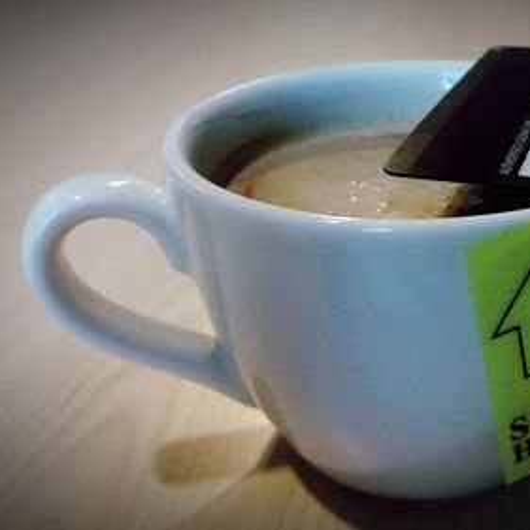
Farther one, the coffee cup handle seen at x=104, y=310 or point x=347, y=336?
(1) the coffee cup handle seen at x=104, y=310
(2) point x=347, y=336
(1)
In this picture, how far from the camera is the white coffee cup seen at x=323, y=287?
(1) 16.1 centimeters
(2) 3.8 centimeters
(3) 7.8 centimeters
(1)
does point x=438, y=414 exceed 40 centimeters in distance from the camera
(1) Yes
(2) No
(2)
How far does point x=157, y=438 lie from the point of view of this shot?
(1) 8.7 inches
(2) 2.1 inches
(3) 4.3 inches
(1)
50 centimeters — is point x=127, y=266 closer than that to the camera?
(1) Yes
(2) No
(1)
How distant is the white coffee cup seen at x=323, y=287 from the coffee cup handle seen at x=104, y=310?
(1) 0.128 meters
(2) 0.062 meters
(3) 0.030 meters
(2)
